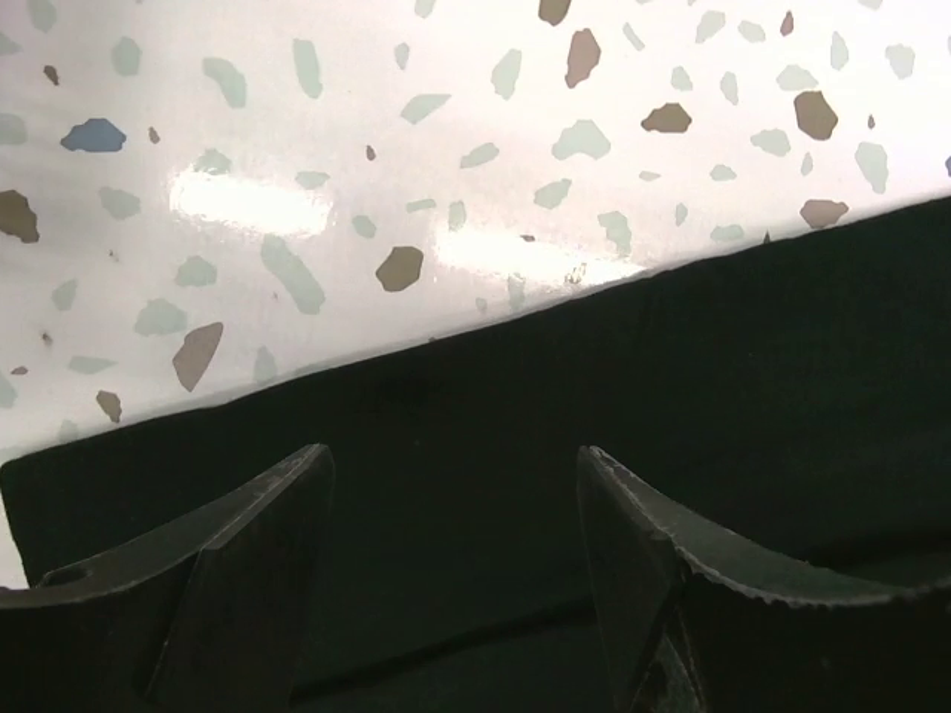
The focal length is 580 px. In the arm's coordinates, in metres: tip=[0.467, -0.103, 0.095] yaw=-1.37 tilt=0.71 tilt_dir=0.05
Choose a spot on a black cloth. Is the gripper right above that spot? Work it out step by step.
Black cloth: pixel (774, 375)
Where the gripper would land: (436, 397)
Gap right in the picture: about 0.137 m
Gap up in the picture: about 0.008 m
Picture right, in the arm's axes = (cos(yaw), sin(yaw)) = (cos(-1.37), sin(-1.37)) = (0.199, -0.980)
Picture up, in the arm's axes = (-sin(yaw), cos(yaw)) = (0.980, 0.199)
Move = gap right * picture right + gap up * picture up = 0.137 * (0.199, -0.980) + 0.008 * (0.980, 0.199) = (0.035, -0.133) m
New position = tip + move = (0.467, -0.103) + (0.035, -0.133) = (0.502, -0.236) m
Distance to move = sqrt(0.035^2 + (-0.133)^2) = 0.138 m
Lined up (within 0.02 m)? 0.138 >= 0.02, so no
